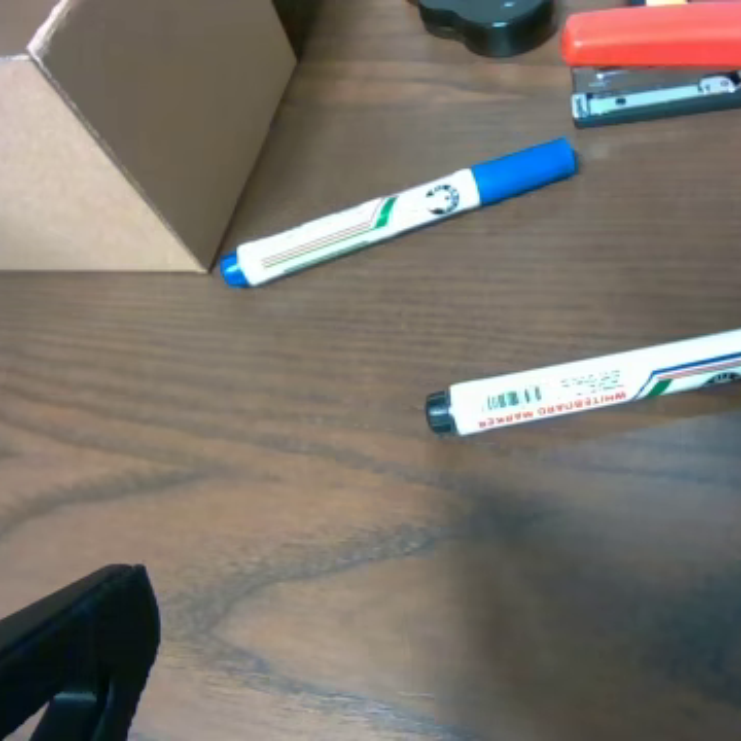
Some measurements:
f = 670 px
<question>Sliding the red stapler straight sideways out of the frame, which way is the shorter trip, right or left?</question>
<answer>right</answer>
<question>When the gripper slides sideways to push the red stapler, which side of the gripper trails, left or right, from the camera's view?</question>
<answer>left</answer>
